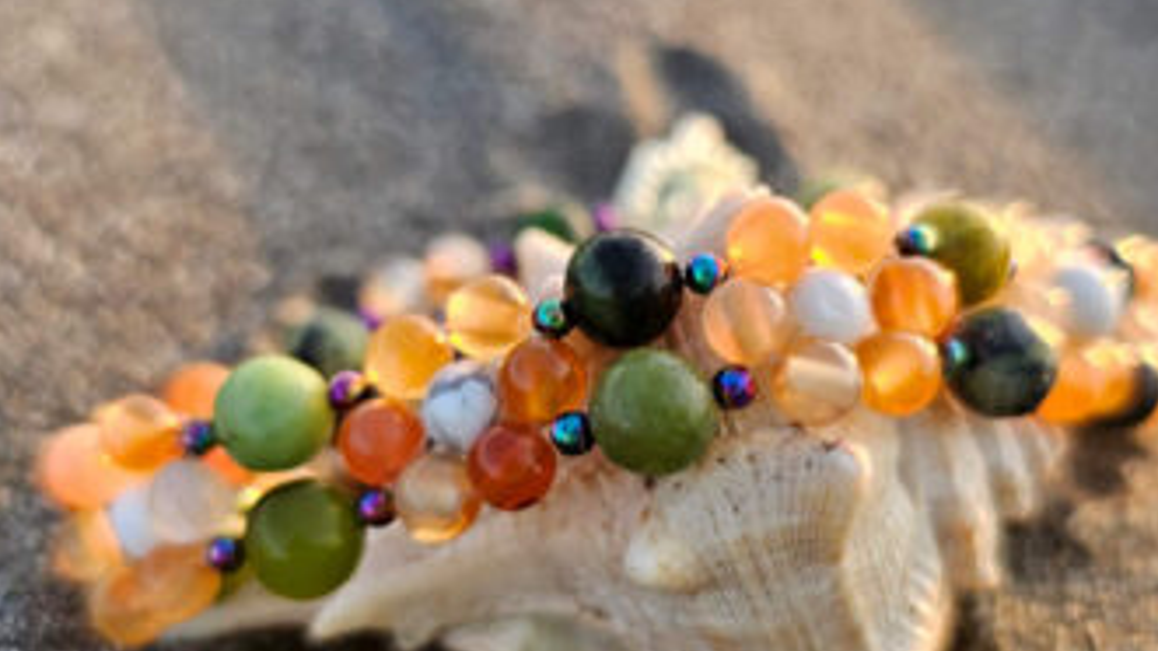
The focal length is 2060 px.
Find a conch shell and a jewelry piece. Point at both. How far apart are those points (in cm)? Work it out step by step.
Conch shell: at (725, 558), depth ≈ 13.0 cm
Jewelry piece: at (645, 442), depth ≈ 12.6 cm
Gap across the image ≈ 0.9 cm
Depth gap = 13.0 - 12.6 = 0.4 cm
Distance = √(gap across the image² + depth gap²) = √(0.9² + 0.4²) = 1.0 cm
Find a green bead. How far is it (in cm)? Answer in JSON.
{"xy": [652, 414], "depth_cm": 12.6}
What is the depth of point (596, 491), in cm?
13.3
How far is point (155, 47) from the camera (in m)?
0.180
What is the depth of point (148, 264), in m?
0.162
